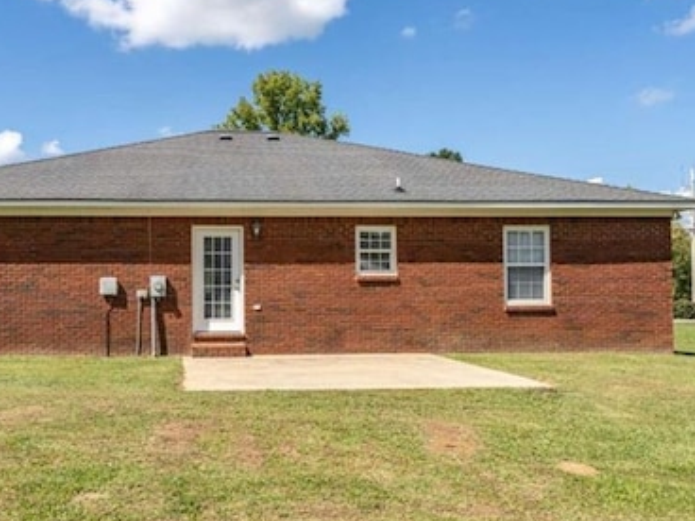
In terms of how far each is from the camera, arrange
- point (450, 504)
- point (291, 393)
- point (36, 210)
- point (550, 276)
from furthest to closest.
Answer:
point (550, 276) → point (36, 210) → point (291, 393) → point (450, 504)

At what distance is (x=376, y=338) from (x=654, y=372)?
4.55 m

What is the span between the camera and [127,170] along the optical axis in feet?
45.5

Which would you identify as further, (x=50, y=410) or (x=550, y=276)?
(x=550, y=276)

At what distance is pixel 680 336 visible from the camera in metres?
22.6

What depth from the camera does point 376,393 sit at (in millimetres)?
8412

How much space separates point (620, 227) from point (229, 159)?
795 cm

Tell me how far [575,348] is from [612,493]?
936 centimetres

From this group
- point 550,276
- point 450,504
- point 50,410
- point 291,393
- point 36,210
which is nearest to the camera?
point 450,504

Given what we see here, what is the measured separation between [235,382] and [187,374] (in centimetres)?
101

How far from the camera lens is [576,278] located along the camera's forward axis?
1443 cm

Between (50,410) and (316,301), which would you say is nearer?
(50,410)

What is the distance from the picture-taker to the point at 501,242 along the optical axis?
1411cm

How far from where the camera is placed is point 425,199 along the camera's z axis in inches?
533

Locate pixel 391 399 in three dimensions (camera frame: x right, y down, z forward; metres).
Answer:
(0.47, 1.55, 8.06)

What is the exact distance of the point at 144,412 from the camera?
22.8 feet

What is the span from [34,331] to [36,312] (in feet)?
1.11

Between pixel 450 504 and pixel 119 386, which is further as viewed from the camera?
pixel 119 386

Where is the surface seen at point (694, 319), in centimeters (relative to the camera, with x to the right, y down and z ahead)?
(1655, 288, 3702)

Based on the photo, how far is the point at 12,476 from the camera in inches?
192

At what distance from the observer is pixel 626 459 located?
620cm

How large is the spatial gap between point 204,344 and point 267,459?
272 inches

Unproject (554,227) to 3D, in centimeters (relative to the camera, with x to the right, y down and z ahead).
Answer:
(392, -64, 1434)
